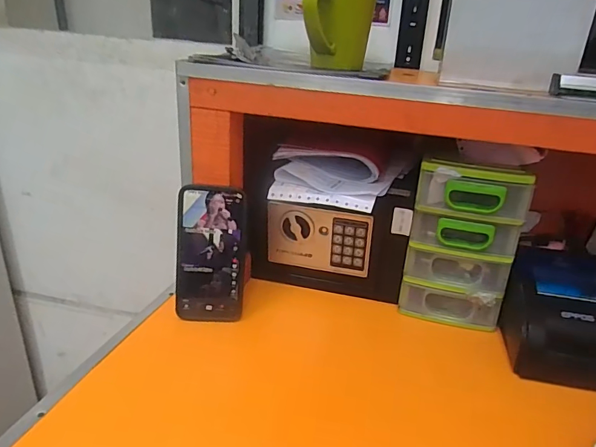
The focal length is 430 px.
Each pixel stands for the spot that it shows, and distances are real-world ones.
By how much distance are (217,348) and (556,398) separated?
39.0cm

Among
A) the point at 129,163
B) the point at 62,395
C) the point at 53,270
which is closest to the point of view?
the point at 62,395

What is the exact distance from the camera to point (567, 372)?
469 mm

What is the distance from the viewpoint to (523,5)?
1.434 ft

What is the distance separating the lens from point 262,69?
480mm

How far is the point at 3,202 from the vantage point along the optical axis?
44.66 inches

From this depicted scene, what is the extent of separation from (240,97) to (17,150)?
0.827 meters

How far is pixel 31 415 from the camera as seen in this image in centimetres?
42.3

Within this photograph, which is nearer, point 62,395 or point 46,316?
point 62,395

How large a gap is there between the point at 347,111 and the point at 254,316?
290 millimetres

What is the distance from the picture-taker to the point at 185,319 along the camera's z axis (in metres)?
0.563

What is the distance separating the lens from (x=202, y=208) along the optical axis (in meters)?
0.542

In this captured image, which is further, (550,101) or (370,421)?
(370,421)

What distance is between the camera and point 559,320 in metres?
0.467

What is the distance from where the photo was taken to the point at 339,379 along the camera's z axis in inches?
20.50

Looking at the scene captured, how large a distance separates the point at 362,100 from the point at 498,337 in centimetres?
34.9

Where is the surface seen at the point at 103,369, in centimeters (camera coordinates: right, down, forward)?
(-20.8, 15.7, 48.4)

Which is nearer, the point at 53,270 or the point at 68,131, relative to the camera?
the point at 68,131

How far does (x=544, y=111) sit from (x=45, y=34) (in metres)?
0.961

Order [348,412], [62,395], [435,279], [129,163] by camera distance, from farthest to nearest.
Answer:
1. [129,163]
2. [435,279]
3. [348,412]
4. [62,395]

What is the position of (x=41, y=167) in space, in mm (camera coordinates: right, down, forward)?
(-619, -137, 1098)

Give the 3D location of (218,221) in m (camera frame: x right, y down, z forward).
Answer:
(-0.097, -0.003, 0.544)

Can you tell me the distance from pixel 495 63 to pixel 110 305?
1.082m
